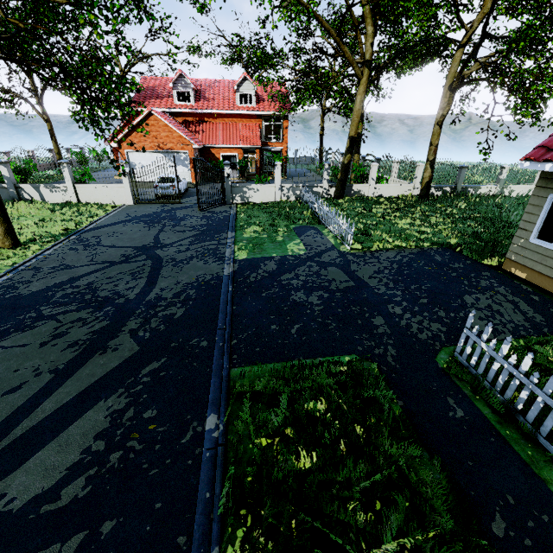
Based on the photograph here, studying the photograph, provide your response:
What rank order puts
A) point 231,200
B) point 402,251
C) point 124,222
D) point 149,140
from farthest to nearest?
point 149,140
point 231,200
point 124,222
point 402,251

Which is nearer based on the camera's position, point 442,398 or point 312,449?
point 312,449

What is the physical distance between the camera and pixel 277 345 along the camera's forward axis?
5844 millimetres

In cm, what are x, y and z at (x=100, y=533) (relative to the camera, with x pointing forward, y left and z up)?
(307, 195, -286)

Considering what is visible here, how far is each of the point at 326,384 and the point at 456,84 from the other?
1718 centimetres

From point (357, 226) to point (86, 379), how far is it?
11156 millimetres

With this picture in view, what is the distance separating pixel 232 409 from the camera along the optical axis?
4527 mm

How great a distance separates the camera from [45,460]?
12.3 ft

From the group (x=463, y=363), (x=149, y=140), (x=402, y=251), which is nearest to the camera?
(x=463, y=363)

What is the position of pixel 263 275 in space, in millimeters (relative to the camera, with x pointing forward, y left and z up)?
(8820, 400, 41)

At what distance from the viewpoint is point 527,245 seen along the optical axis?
840 cm

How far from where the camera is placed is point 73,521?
316 cm

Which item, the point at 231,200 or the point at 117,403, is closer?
the point at 117,403

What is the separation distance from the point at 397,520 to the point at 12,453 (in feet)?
16.6

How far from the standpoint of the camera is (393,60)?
64.9 feet

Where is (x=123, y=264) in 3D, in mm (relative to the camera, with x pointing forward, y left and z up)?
(9453, 5244, 399)

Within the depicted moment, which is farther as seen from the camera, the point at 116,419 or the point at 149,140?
the point at 149,140

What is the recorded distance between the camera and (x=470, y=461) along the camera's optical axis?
3707mm

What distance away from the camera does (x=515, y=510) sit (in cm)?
323

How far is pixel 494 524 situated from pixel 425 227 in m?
11.6

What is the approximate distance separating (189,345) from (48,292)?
4987 millimetres

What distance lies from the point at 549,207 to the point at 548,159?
138 cm

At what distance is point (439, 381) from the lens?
494 centimetres
